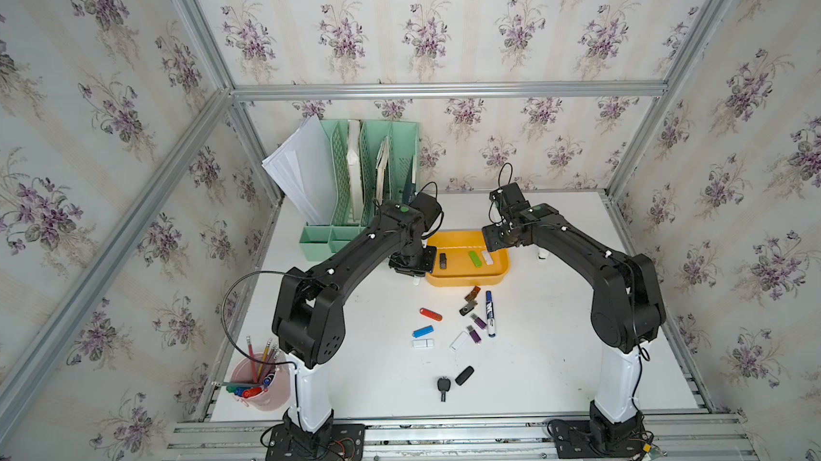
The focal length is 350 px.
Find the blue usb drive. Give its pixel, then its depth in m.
(428, 330), 0.912 m
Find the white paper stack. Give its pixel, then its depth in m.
(304, 164), 0.960 m
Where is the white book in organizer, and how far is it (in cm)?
(354, 158), 94.5 cm
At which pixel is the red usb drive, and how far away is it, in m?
(429, 313), 0.945 m
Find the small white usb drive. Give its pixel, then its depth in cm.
(416, 343), 88.2 cm
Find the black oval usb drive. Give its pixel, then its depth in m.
(469, 370), 0.846 m
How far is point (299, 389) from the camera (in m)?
0.571
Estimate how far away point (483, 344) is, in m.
0.891
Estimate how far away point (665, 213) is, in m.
1.027
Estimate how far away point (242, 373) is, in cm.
75.9
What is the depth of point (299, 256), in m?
1.037
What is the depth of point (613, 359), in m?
0.577
